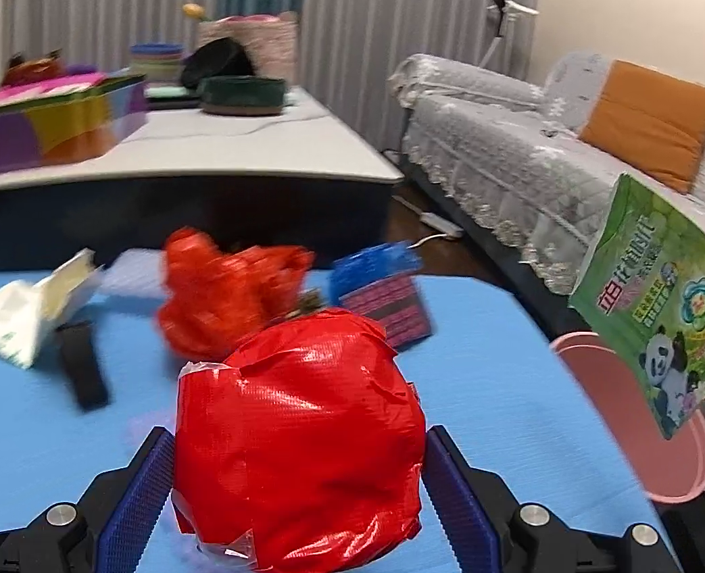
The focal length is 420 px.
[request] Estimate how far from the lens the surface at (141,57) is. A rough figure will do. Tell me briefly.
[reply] Approximately 69 centimeters.
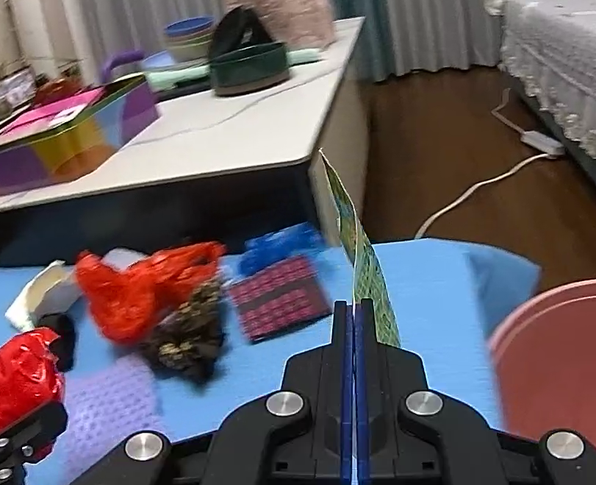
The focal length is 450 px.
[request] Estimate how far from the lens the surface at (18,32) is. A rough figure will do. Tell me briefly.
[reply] Approximately 175 centimeters.
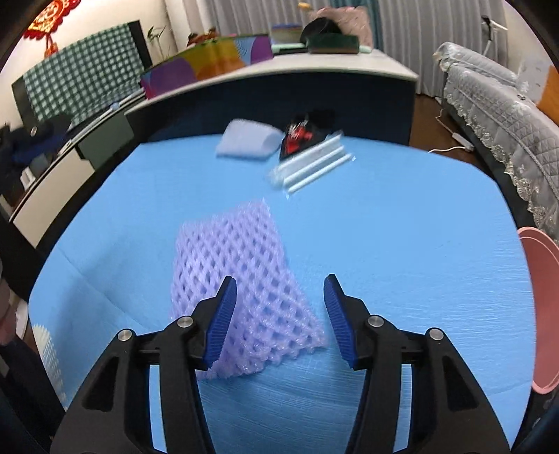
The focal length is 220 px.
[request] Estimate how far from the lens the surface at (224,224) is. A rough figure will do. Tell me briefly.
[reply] Approximately 19 centimeters.
